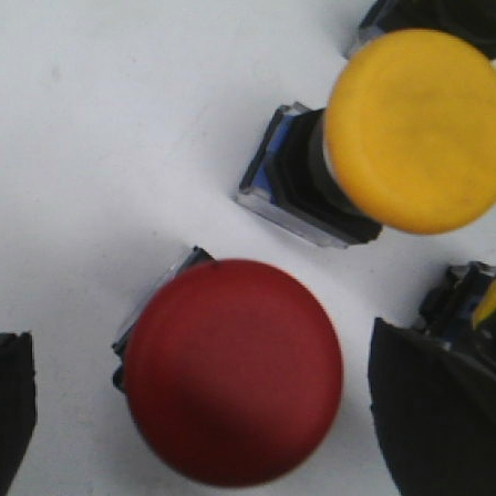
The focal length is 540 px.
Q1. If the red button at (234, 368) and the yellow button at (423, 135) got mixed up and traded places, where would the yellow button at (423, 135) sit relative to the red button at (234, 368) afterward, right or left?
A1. Left.

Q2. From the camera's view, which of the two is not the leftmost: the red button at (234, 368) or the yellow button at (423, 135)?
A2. The yellow button.

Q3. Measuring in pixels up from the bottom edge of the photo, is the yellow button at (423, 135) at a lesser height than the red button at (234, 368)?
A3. No.

